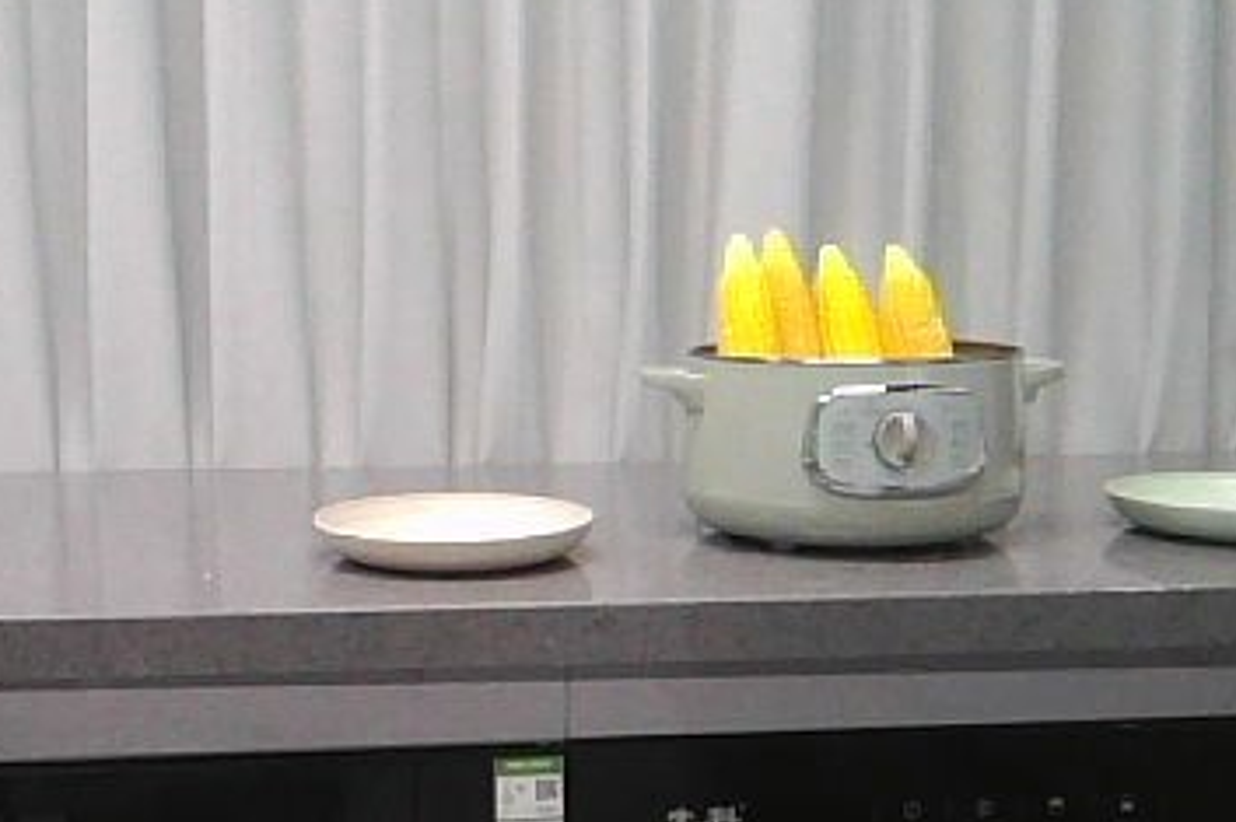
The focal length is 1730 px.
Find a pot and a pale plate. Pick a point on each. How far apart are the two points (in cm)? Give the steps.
Pot: at (810, 449), depth ≈ 114.6 cm
Pale plate: at (509, 540), depth ≈ 111.3 cm
Difference across the image ≈ 20.8 cm
Depth difference = 114.6 - 111.3 = 3.3 cm
Total distance = √(difference across the image² + depth difference²) = √(20.8² + 3.3²) = 21.1 cm
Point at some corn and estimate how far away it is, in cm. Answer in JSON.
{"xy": [842, 302], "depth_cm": 131.7}
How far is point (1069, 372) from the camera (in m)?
1.683
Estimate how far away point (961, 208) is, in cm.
166.4
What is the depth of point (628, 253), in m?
1.625
